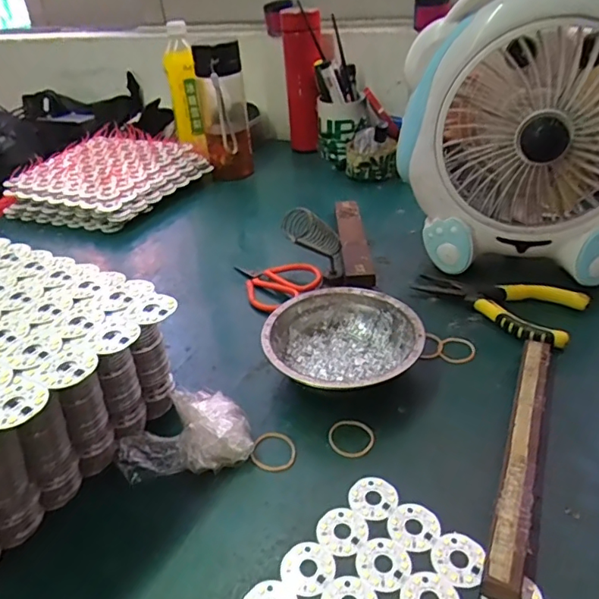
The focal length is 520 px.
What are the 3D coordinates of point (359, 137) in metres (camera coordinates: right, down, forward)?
(0.093, -0.253, 0.806)

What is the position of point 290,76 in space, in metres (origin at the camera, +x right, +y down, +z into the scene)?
(-0.015, -0.362, 0.837)

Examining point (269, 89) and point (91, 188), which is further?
point (269, 89)

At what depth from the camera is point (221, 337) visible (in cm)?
48.7

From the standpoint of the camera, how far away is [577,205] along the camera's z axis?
522mm

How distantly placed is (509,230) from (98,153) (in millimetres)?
653

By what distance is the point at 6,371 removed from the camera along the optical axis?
275 mm

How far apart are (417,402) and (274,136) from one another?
27.59 inches

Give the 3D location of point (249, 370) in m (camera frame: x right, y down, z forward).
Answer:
(-0.043, 0.061, 0.446)

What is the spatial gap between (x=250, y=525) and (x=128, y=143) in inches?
28.19

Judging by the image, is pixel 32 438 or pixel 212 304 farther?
pixel 212 304

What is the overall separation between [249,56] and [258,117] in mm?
109

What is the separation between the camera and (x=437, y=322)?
1.608 ft

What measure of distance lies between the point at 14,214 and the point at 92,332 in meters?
0.560

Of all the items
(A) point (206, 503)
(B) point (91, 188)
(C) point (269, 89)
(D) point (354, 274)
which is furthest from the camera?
(C) point (269, 89)

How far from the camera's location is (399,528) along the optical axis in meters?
0.315

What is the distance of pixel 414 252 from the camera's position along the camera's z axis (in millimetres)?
579

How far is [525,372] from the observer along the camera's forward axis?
0.390 meters

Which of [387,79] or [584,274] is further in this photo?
[387,79]

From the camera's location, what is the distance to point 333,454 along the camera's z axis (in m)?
0.367

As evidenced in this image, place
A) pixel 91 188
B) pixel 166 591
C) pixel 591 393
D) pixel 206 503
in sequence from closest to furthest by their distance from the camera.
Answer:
pixel 166 591, pixel 206 503, pixel 591 393, pixel 91 188

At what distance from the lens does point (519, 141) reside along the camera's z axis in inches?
17.73

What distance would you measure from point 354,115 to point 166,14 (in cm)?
46.8
